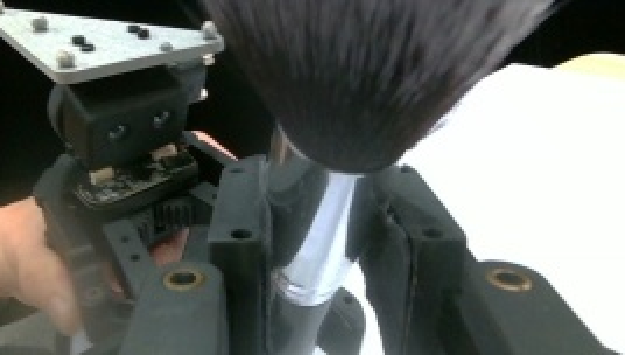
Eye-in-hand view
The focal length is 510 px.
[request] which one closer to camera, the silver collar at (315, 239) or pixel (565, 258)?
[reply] the silver collar at (315, 239)
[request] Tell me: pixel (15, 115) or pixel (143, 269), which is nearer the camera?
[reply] pixel (143, 269)
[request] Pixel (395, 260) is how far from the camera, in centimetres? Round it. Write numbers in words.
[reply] eight centimetres
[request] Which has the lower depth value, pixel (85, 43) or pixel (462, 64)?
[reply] pixel (462, 64)
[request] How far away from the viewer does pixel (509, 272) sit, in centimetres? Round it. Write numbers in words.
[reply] seven centimetres
